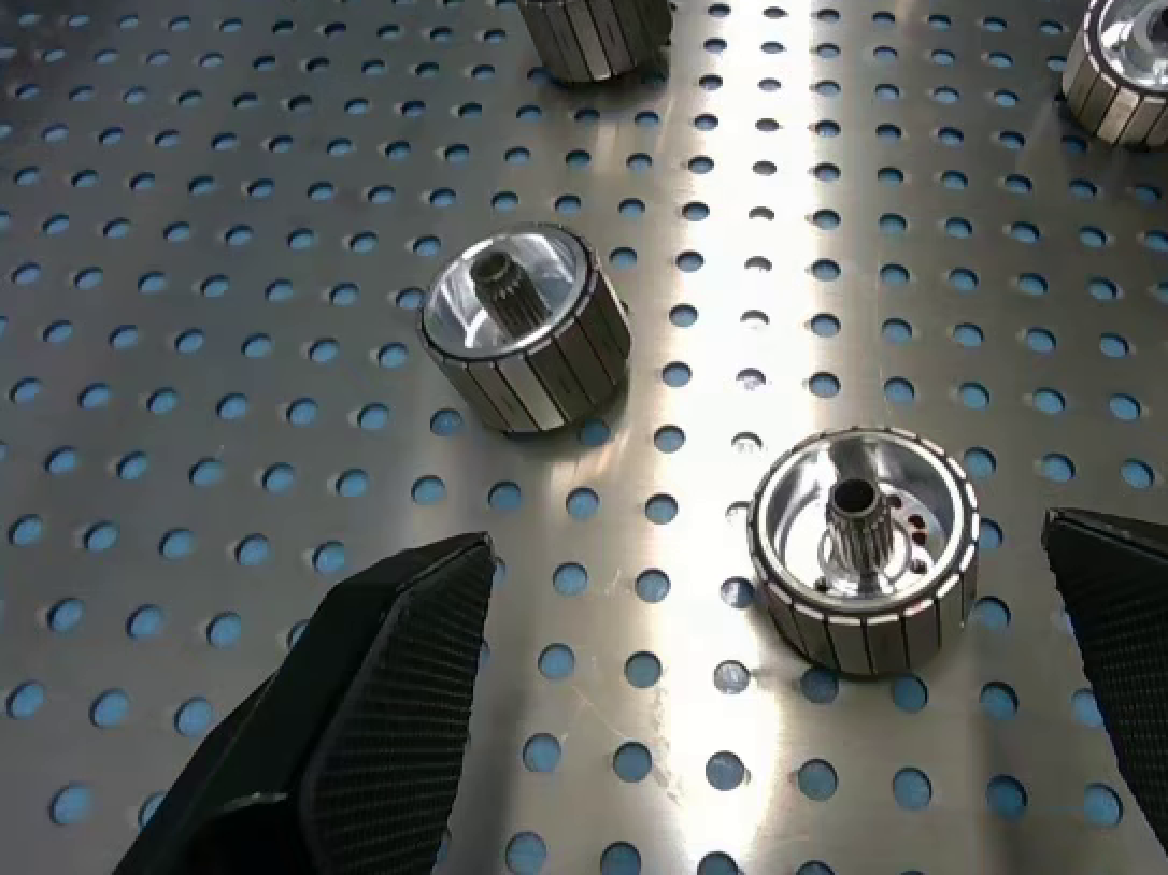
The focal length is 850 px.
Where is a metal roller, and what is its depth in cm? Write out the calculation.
Location: (523, 325)
Endpoints: (453, 384), (606, 275)
Span in the image = sqrt((606 - 453)^2 + (384 - 275)^2) = 188 px
True span ≈ 3.4 cm
Distance = focal length * true span / span in the image = 850 * 3.4 / 188 = 15.4 cm
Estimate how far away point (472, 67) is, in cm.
22.4
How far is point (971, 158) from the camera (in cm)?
19.6
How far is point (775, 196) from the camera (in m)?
0.192
